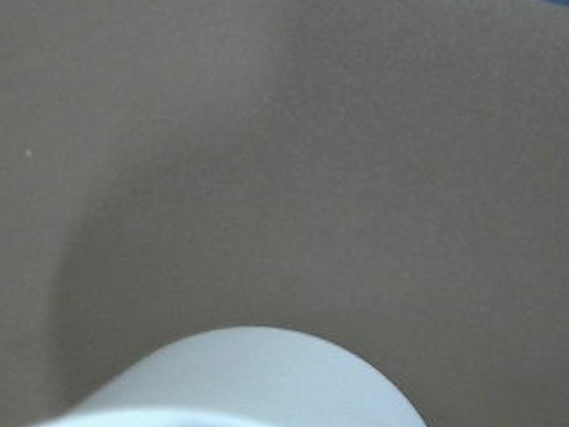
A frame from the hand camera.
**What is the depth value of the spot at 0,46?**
Estimated at 19.9 cm.

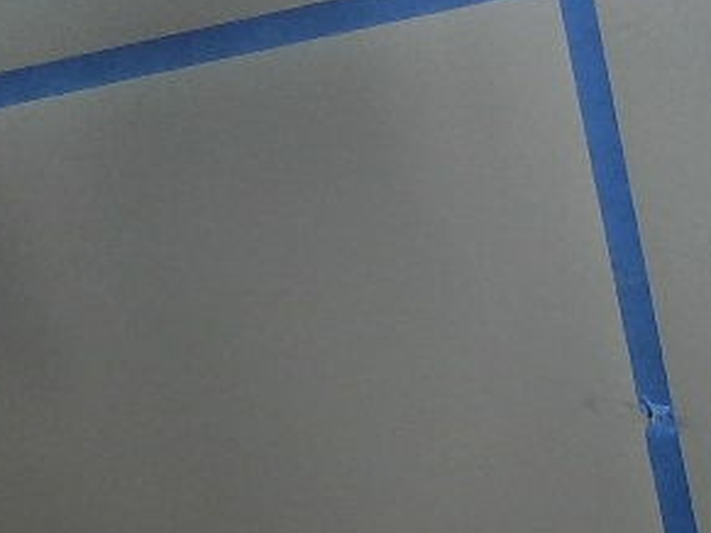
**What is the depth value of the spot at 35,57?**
Estimated at 35.7 cm.

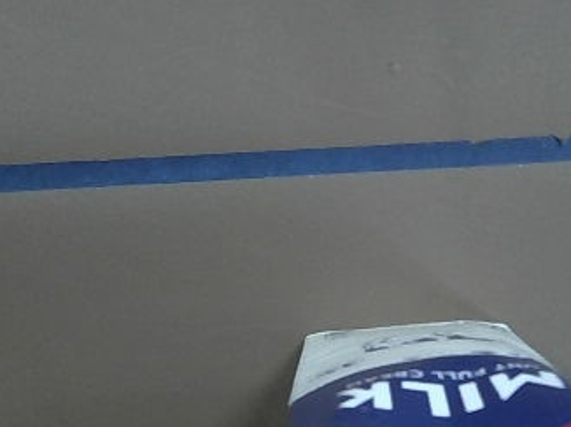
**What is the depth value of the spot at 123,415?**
Estimated at 30.9 cm.

